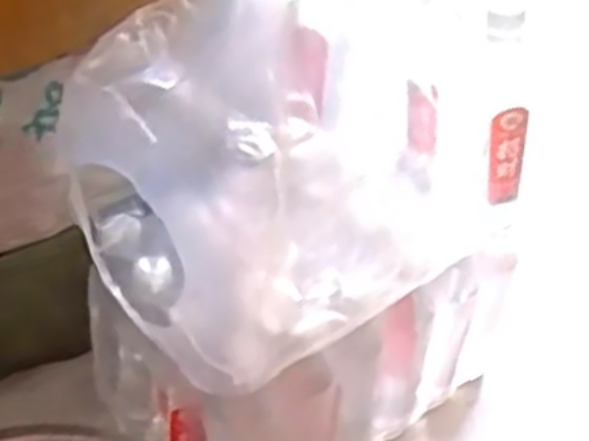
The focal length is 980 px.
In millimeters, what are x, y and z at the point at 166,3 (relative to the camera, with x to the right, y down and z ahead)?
(-99, -169, 765)

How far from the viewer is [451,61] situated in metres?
0.825

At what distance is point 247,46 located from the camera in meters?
0.691

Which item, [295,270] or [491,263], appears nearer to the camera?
[295,270]

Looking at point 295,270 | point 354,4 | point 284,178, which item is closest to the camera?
point 284,178

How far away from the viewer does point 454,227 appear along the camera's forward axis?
0.818m

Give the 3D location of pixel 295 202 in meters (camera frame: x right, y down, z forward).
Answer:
(0.000, -0.012, 0.678)

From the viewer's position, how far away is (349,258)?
774mm

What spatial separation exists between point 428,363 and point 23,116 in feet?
1.407

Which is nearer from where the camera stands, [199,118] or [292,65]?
[199,118]

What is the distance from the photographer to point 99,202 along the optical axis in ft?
2.832

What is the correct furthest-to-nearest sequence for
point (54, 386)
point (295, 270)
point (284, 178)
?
1. point (54, 386)
2. point (295, 270)
3. point (284, 178)

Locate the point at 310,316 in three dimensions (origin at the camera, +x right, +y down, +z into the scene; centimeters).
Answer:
(1.2, 7.3, 74.6)

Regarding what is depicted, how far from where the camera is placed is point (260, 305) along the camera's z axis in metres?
0.704

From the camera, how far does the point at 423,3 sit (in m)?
0.791

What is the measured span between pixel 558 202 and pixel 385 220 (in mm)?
302

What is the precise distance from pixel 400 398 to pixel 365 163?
0.739 feet

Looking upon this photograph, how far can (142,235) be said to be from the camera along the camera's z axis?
82.0cm

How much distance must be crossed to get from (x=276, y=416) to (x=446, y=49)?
34.3cm

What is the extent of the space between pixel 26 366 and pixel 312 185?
1.403 feet

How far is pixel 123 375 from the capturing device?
0.942 metres

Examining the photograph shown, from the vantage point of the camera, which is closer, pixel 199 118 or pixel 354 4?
pixel 199 118

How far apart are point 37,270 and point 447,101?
1.248ft
